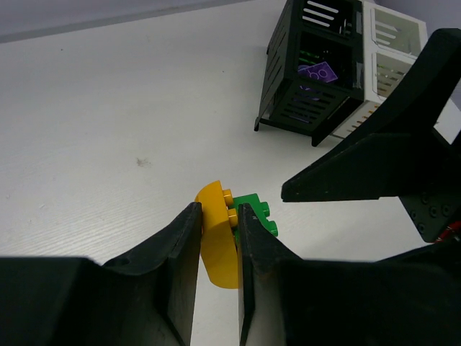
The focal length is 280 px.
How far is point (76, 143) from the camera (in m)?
0.387
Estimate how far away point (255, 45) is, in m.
0.517
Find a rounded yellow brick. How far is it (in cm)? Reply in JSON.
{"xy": [216, 245], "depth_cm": 14.3}
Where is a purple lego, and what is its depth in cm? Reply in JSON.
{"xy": [318, 73], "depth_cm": 38.4}
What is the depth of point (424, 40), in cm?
41.2
